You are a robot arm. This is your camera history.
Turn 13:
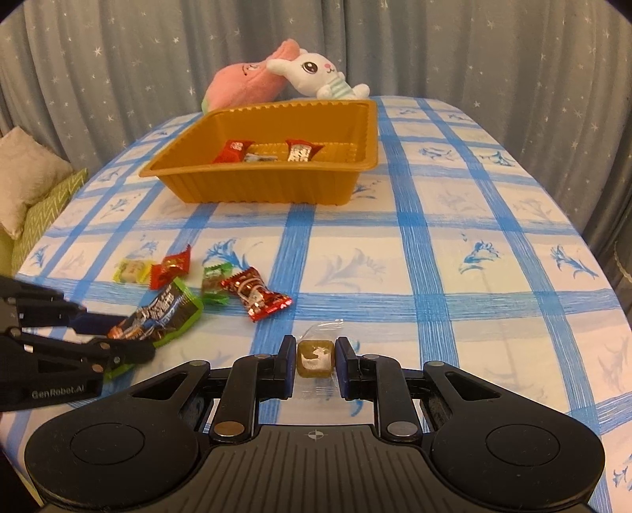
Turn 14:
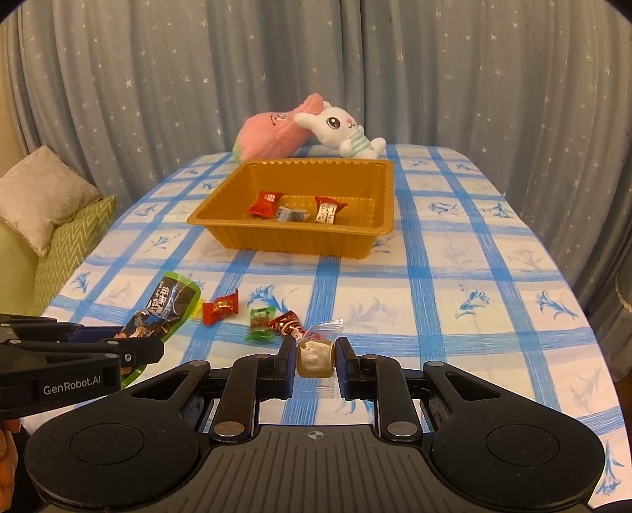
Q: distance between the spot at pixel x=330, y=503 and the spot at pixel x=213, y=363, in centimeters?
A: 26.8 centimeters
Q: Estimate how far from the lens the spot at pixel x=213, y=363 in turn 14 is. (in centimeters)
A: 27.7 centimeters
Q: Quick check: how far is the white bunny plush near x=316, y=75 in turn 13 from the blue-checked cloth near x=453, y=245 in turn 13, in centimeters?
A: 40.6 centimeters
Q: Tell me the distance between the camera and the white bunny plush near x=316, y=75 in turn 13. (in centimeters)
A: 45.2 centimeters
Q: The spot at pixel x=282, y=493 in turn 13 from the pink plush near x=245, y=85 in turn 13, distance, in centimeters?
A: 62.4 centimeters
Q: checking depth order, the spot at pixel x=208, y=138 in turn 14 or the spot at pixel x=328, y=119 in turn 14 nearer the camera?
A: the spot at pixel x=328, y=119 in turn 14
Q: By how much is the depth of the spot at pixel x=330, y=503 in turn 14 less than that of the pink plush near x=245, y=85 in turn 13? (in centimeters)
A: 45.3 centimeters
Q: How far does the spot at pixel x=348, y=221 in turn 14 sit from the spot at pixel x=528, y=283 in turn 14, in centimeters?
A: 28.3 centimeters
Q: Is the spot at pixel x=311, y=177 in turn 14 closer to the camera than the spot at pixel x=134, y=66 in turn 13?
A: yes
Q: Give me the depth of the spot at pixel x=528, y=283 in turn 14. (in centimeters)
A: 31.7 centimeters
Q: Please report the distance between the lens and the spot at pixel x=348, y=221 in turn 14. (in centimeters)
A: 45.2 centimeters
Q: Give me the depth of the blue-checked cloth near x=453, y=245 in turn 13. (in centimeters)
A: 25.9 centimeters
